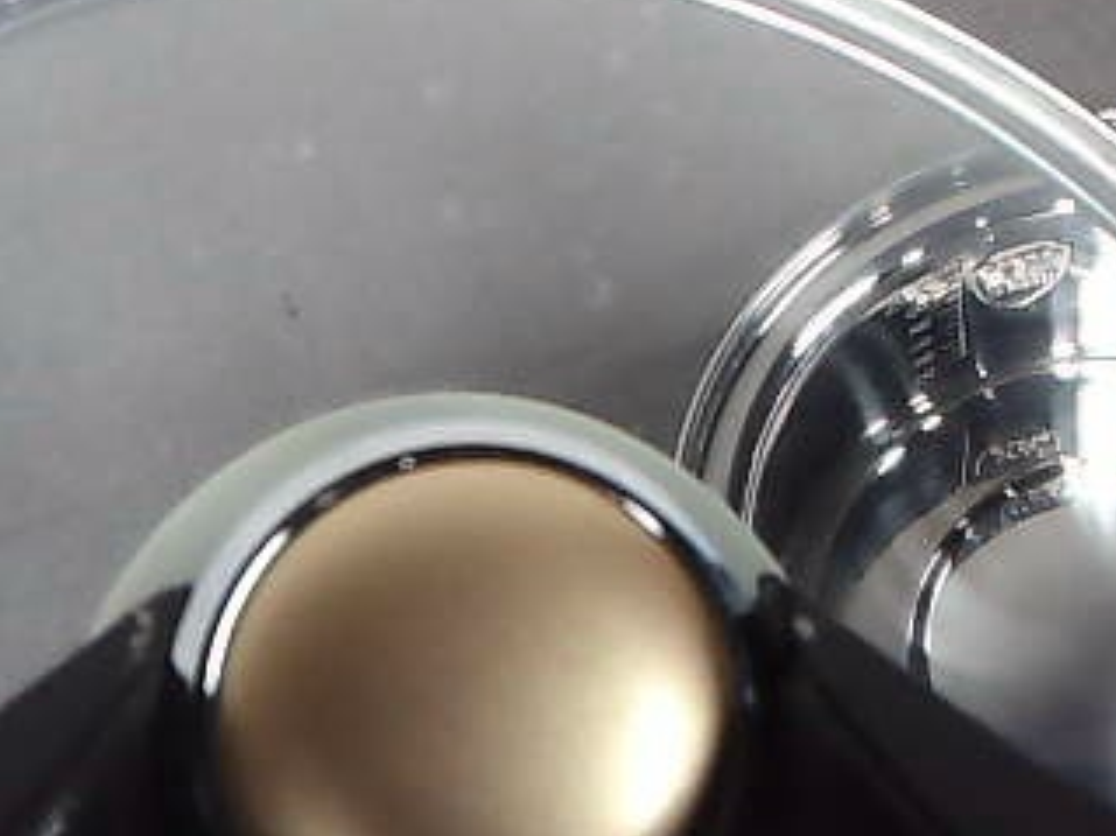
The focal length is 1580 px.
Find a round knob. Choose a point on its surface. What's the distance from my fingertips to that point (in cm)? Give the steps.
Where the fingertips would meet: at (469, 634), depth: about 13.3 cm
Round knob: at (481, 697), depth: about 10.7 cm
Forward = object depth - fingertip depth = 10.7 - 13.3 = -2.6 cm
Right of the fingertips: about 0.1 cm
Down from the fingertips: about -0.1 cm
Distance = sqrt(forward^2 + right^2 + down^2) = sqrt((-2.6)^2 + 0.1^2 + (-0.1)^2) = 2.6 cm
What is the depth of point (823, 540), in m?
0.436
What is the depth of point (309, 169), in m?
0.698
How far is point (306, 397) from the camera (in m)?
0.629
